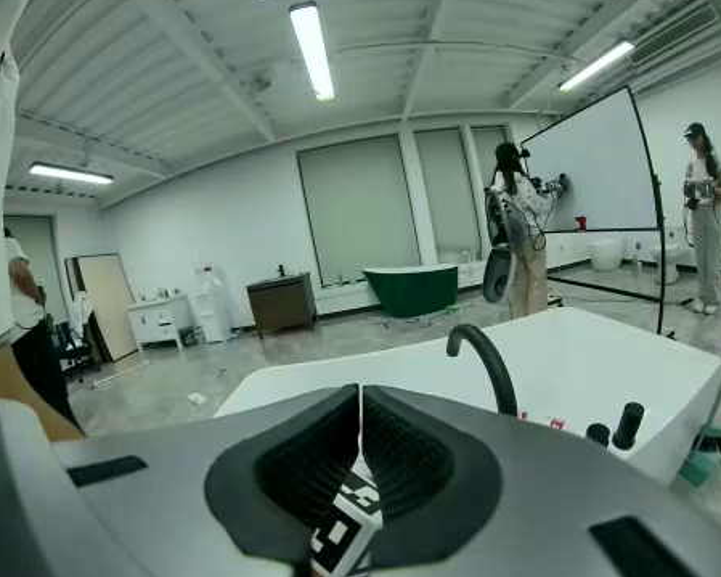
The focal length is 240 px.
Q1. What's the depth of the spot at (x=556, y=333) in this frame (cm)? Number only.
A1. 82.6

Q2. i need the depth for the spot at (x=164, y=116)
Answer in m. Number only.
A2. 2.405

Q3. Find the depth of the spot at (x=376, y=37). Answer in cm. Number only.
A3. 196.4

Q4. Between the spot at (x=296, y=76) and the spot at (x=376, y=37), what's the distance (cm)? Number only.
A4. 117.3

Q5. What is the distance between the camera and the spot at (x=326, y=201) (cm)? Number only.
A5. 399.7

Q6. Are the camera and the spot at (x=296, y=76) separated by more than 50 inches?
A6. yes

